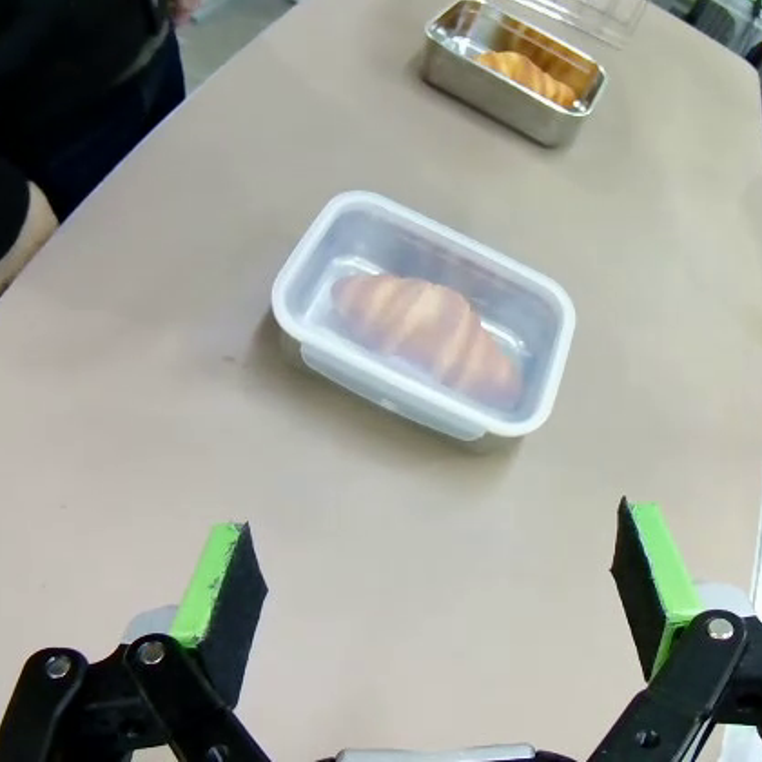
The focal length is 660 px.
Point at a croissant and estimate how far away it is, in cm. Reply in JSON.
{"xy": [420, 329], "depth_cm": 44.1}
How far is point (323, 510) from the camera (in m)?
0.398
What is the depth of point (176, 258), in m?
0.461
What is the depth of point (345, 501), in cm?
40.6
